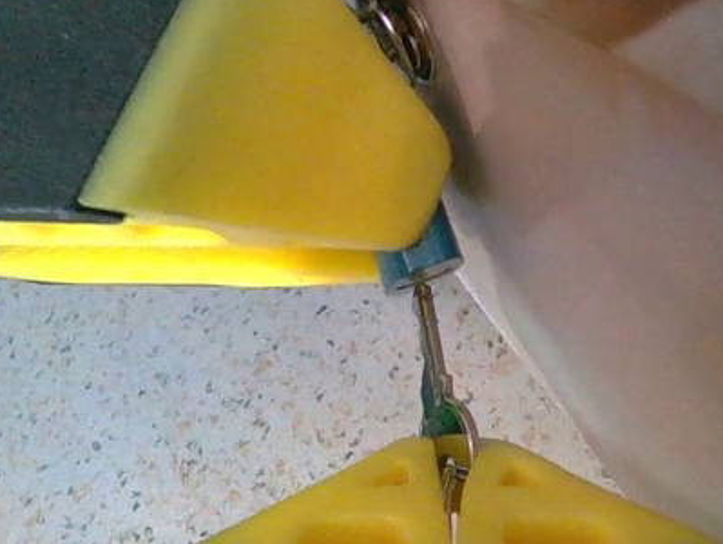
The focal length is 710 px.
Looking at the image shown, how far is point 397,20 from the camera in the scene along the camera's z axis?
0.307 feet

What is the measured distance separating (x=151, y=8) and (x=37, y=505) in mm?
206

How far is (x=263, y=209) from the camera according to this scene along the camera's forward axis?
7.5 centimetres

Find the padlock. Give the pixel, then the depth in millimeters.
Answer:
(421, 263), 92 millimeters

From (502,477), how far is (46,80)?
0.06 meters

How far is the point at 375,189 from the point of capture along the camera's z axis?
0.08 metres

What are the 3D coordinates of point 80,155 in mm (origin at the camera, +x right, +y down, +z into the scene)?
(-25, -11, 67)

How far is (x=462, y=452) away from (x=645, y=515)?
2.4cm

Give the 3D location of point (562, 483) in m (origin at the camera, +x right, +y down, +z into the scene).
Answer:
(0.022, 0.023, 0.078)

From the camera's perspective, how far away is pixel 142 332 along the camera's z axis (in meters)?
0.25

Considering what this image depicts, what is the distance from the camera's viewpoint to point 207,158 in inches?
2.77

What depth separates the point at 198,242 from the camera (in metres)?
0.09

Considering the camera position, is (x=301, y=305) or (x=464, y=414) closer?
(x=464, y=414)

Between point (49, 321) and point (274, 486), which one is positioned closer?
point (274, 486)

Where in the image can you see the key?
(439,374)

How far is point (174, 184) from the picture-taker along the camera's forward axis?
0.07m

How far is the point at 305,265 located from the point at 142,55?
46 mm

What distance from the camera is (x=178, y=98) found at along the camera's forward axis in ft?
0.22

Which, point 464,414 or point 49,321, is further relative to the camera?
point 49,321
